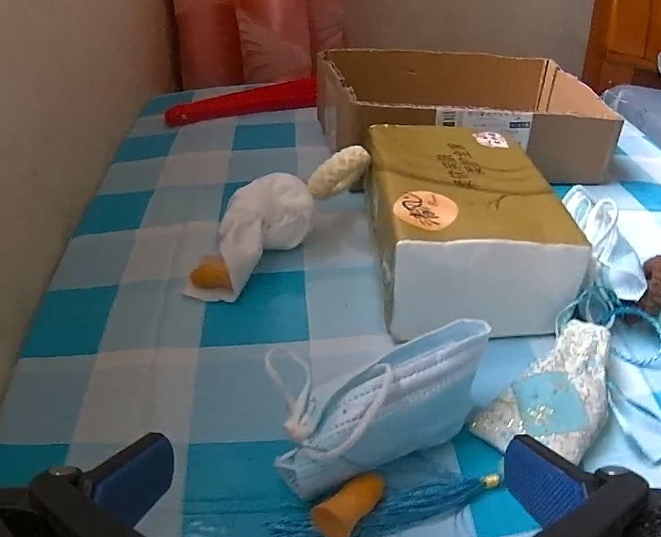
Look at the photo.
[request] How far is the spot at pixel x=125, y=283 from where the picture was taken in mm? Format: JSON
[reply] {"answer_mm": 287}
[request] From the camera, how far is the spot at pixel x=529, y=410 in mm? Format: JSON
[reply] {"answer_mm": 193}
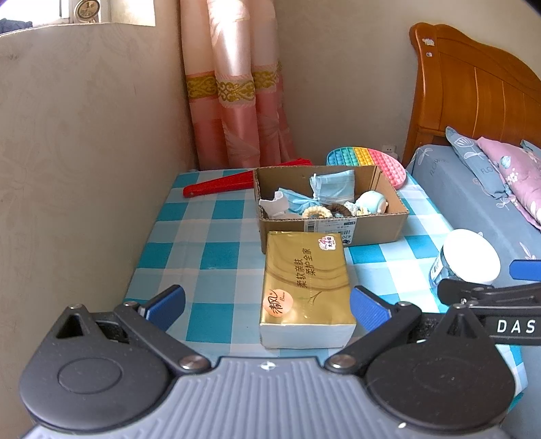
[request] How far is the spot at pixel x=293, y=68 from where the picture was taken in mm? Format: JSON
[reply] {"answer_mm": 993}
[request] From the camera, how far is the spot at pixel x=375, y=216 in mm? Format: JSON
[reply] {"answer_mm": 338}
